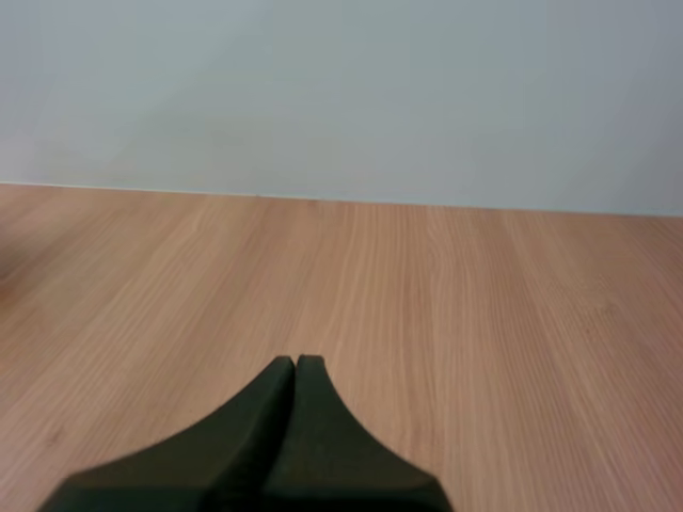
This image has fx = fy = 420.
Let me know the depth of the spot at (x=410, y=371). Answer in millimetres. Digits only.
279

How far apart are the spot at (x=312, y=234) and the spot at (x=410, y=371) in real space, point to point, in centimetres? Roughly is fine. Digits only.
20

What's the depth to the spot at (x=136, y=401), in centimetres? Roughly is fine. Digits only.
26

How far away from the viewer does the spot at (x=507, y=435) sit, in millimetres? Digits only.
239

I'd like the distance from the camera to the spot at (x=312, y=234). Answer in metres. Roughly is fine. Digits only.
0.43

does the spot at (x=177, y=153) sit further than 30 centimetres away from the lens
Yep.

